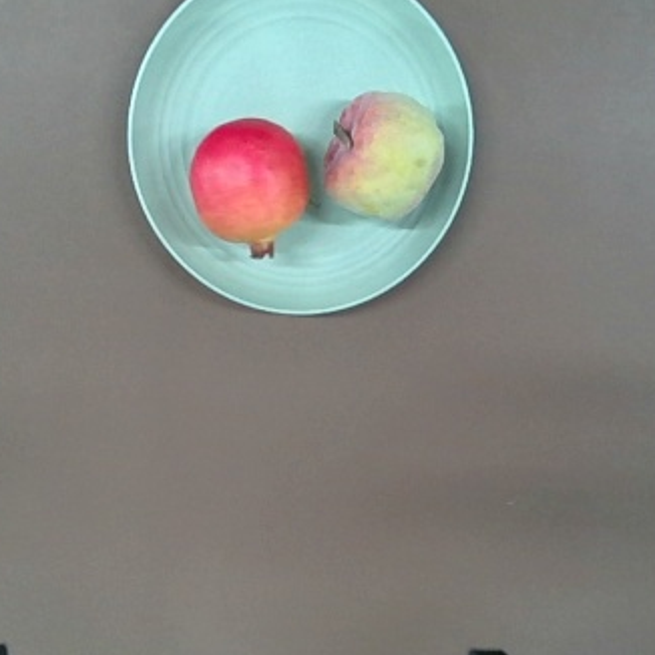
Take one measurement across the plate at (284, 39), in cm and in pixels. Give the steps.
Actual span ~ 22.5 cm
Opposite edges: (129, 134), (471, 134)
Apparent span = 471 - 129 = 342 px
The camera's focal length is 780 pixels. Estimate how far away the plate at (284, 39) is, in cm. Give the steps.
Depth = focal length * actual span / apparent span = 780 * 22.5 / 342 = 51.3 cm
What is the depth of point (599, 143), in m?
0.526
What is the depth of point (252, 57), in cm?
51.4
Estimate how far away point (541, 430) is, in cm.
57.9
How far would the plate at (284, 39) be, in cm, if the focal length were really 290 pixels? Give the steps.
Depth = focal length * actual span / apparent span = 290 * 22.5 / 342 = 19.1 cm
